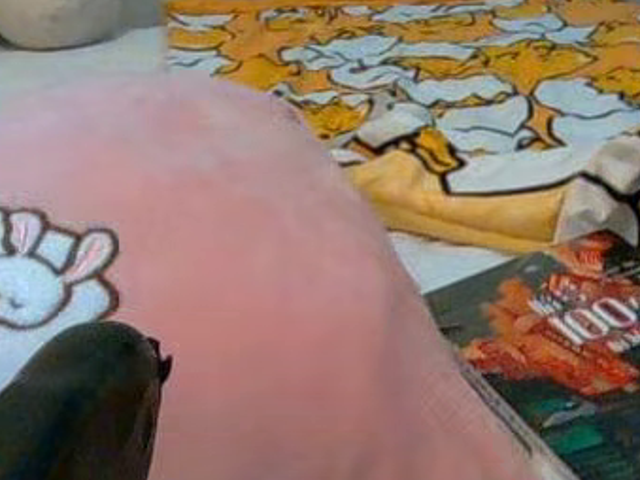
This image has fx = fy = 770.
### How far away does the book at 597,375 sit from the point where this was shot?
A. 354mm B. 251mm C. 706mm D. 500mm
A.

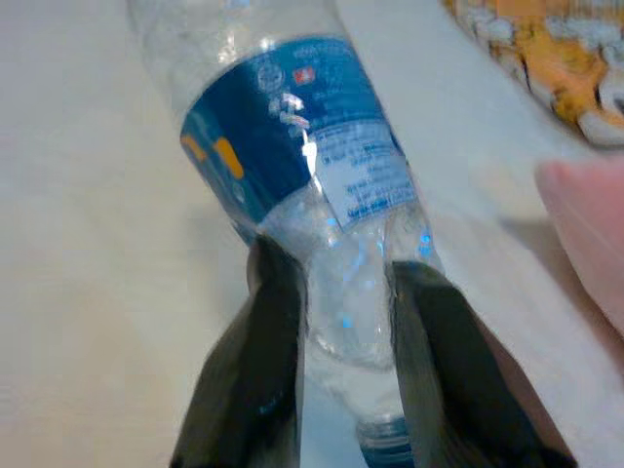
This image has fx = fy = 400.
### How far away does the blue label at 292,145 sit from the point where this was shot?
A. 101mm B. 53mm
A.

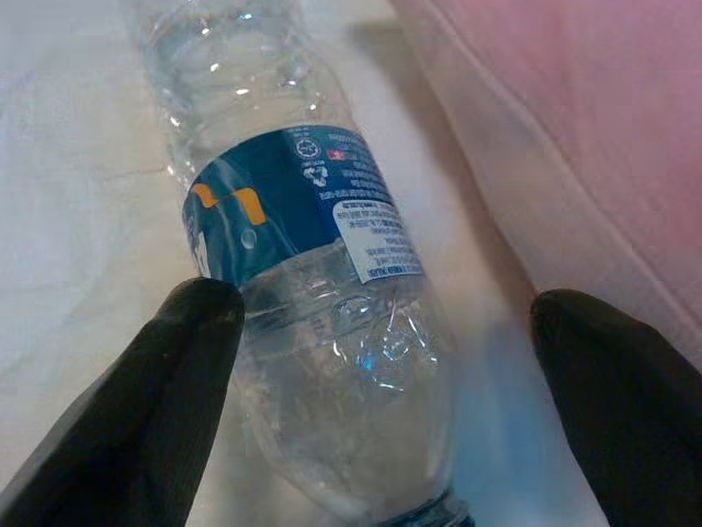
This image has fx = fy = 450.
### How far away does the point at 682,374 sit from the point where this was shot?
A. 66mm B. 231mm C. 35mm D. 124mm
A.

